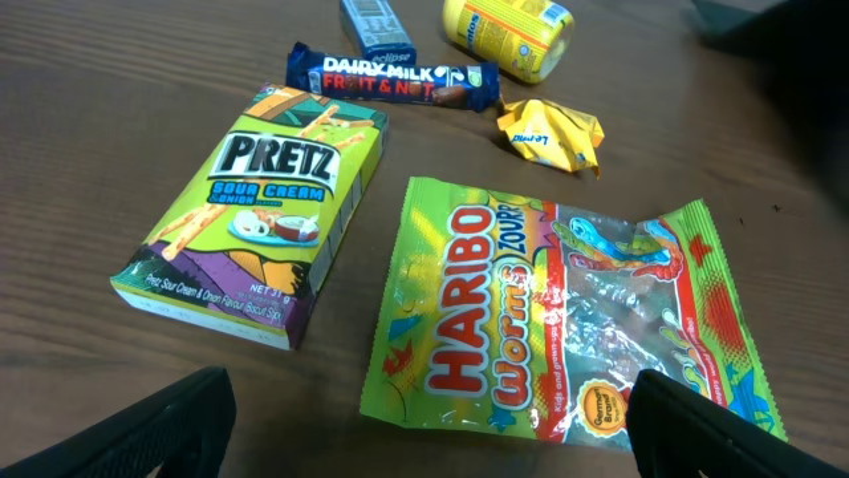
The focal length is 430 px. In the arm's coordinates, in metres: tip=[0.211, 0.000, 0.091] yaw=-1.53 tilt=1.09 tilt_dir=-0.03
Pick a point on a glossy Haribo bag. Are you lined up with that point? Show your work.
Glossy Haribo bag: at (557, 319)
Spot straight below the gripper: (387, 465)
Gap right in the picture ≈ 0.075 m
Gap up in the picture ≈ 0.062 m
Picture right, in the arm's axes = (cos(yaw), sin(yaw)) = (cos(-1.53), sin(-1.53)) = (0.041, -0.999)
Picture up, in the arm's axes = (-sin(yaw), cos(yaw)) = (0.999, 0.041)
Move = gap right × picture right + gap up × picture up = 0.075 × (0.041, -0.999) + 0.062 × (0.999, 0.041) = (0.065, -0.072) m
Target = tip + move = (0.211, 0.000) + (0.065, -0.072) = (0.276, -0.072) m
Length of the move = √(0.065² + (-0.072)²) = 0.097 m
Lined up (within 0.02 m)? 0.097 ≥ 0.02, so no
